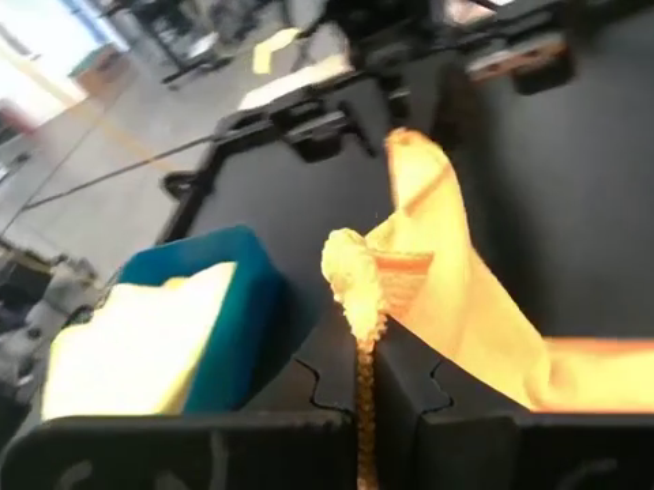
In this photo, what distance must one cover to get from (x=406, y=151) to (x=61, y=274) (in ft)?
11.23

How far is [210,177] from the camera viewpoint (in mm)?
689

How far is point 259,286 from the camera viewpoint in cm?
41.6

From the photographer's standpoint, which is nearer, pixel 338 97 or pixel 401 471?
pixel 401 471

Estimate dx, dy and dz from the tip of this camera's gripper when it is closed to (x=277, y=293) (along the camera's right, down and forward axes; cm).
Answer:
(-5.8, 2.8, 33.3)

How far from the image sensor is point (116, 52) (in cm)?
537.9

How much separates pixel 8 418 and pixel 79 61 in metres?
4.57

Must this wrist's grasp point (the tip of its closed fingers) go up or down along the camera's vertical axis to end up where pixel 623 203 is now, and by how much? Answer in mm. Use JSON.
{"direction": "up", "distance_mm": 50}

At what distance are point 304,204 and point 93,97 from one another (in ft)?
20.35

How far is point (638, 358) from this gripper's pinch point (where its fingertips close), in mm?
216

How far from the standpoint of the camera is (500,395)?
64 millimetres

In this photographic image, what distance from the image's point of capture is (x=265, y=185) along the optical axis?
0.59m

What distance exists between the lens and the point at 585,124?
376 mm

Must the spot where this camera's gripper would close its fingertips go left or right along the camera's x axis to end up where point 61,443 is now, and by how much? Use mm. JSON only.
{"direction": "left", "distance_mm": 29}

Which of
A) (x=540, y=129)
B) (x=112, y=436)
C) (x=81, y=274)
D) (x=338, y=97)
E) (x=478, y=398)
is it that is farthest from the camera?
(x=81, y=274)

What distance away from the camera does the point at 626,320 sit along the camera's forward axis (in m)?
0.27

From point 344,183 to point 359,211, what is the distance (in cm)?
6.0

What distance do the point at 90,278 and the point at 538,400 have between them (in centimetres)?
314.3

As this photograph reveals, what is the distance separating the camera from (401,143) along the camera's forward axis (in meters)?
0.24

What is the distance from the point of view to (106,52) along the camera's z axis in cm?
535.2

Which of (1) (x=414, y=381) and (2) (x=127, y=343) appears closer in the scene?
(1) (x=414, y=381)

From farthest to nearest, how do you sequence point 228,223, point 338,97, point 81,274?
point 81,274
point 228,223
point 338,97

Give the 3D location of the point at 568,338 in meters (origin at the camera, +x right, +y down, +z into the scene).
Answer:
(0.149, 0.058, 0.274)

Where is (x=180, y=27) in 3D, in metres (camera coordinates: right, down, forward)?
(-1.576, -2.333, 4.694)

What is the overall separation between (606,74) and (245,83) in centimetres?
360.7

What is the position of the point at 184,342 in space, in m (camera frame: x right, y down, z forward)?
(-0.118, 0.081, 0.362)

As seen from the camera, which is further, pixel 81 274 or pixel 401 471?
pixel 81 274
